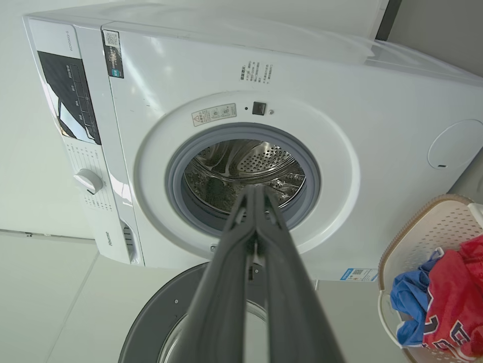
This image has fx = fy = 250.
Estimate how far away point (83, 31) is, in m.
0.349
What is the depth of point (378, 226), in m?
0.612
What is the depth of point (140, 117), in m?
0.430
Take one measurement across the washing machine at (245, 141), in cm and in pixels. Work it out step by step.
Physical size ≈ 80.8 cm
Edge pixels: (57, 128), (472, 158)
Apparent size = sqrt((472 - 57)^2 + (158 - 128)^2) = 416 px
